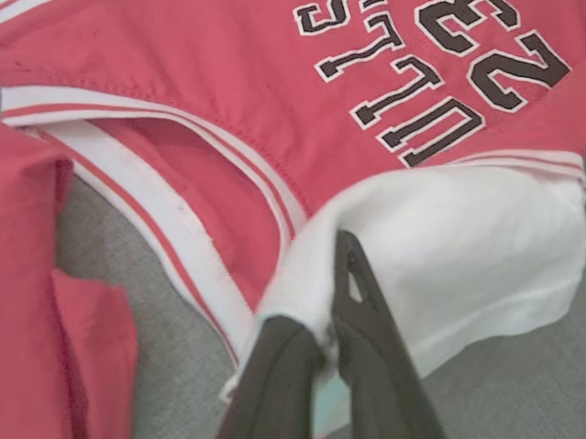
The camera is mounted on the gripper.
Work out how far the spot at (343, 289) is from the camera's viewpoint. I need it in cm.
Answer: 8.4 cm.
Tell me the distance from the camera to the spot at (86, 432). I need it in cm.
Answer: 14.2 cm.
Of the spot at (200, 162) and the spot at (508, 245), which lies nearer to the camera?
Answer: The spot at (508, 245).
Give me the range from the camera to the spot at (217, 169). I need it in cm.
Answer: 20.5 cm.
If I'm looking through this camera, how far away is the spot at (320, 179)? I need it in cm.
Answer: 20.5 cm.
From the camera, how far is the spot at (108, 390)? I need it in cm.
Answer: 14.3 cm.
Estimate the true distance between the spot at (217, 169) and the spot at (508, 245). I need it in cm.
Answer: 12.8 cm.
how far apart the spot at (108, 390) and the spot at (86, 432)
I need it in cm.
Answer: 1.4 cm.
